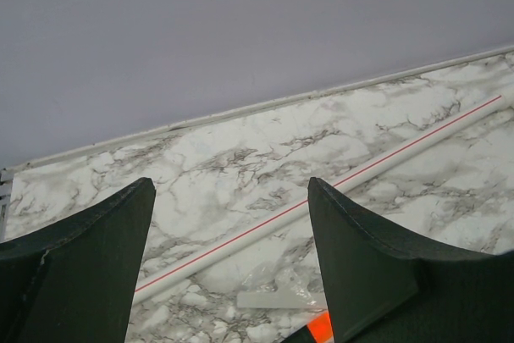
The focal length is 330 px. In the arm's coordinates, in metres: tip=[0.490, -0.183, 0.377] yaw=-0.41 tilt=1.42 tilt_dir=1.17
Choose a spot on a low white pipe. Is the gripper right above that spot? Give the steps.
Low white pipe: pixel (230, 245)
Spot straight below the gripper: (265, 291)
Gap right in the image: about -0.047 m
Gap up in the image: about 0.059 m
Image right, in the arm's axes = (cos(yaw), sin(yaw)) = (cos(-0.41), sin(-0.41)) = (0.917, -0.399)
Image up, in the arm's axes = (-sin(yaw), cos(yaw)) = (0.399, 0.917)
Move = gap right * image right + gap up * image up = -0.047 * (0.917, -0.399) + 0.059 * (0.399, 0.917) = (-0.020, 0.073) m
Target = tip + move = (0.490, -0.183) + (-0.020, 0.073) = (0.470, -0.110) m
Distance to move = sqrt((-0.020)^2 + 0.073^2) = 0.076 m
Lined up (within 0.02 m)? 0.076 >= 0.02, so no
